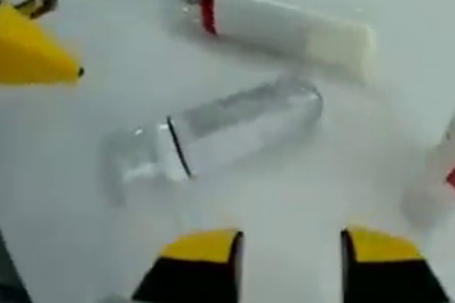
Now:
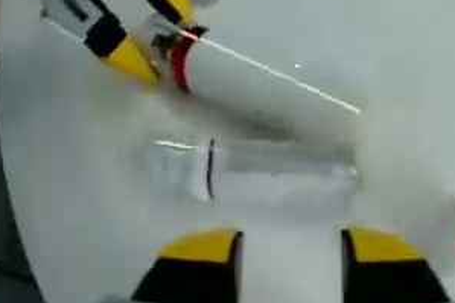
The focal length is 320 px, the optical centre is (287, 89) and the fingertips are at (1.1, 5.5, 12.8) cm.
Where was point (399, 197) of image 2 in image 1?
[381, 151]
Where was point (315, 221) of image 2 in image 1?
[295, 167]
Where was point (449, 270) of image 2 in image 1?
[439, 219]
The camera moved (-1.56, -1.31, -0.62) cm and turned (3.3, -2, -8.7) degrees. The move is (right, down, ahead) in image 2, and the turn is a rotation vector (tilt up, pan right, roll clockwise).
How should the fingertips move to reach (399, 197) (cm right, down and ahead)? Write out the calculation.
In image 1: (381, 151)
Lens distortion: too large to triangulate
Depth by eye ≈ 18.8 cm
Right of the camera ≈ 7.2 cm
Down from the camera ≈ 6.9 cm
From the fingertips = (right, down, depth) - fingertips = (7.2, 6.9, 18.8) - (1.1, 5.5, 12.8) = (6.1, 1.4, 6.0) cm
Is that point where the fingertips would close? no
